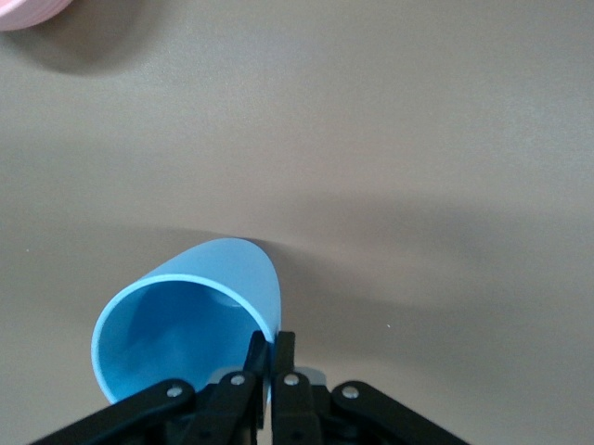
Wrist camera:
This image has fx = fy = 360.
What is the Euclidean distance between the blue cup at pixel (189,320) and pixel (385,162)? 15 centimetres.
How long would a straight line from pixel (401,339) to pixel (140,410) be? 20 centimetres.
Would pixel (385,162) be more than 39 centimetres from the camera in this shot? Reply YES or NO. NO.
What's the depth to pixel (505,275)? 24 centimetres.
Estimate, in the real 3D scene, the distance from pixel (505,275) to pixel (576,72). 13 centimetres.
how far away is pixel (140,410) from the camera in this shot 10 centimetres.
